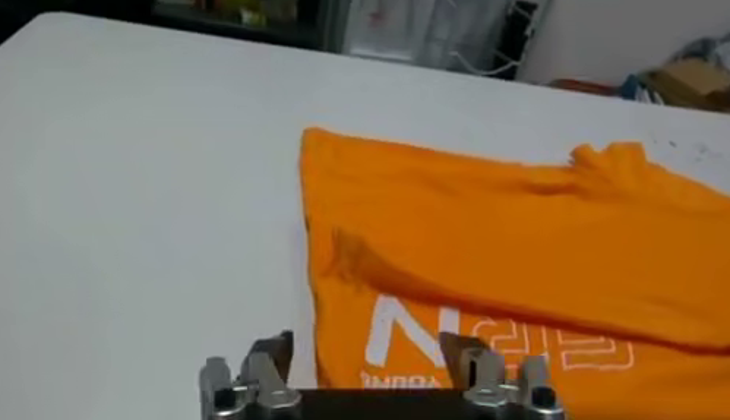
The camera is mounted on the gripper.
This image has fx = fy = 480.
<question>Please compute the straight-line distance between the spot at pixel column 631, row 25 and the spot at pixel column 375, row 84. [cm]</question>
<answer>~215.7 cm</answer>
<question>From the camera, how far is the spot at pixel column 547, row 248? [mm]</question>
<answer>~421 mm</answer>
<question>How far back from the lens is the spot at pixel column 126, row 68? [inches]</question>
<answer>~20.9 in</answer>
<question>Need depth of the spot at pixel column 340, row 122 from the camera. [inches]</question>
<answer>~20.9 in</answer>
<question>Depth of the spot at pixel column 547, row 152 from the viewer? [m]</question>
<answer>~0.584 m</answer>
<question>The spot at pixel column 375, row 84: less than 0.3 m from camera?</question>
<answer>No</answer>
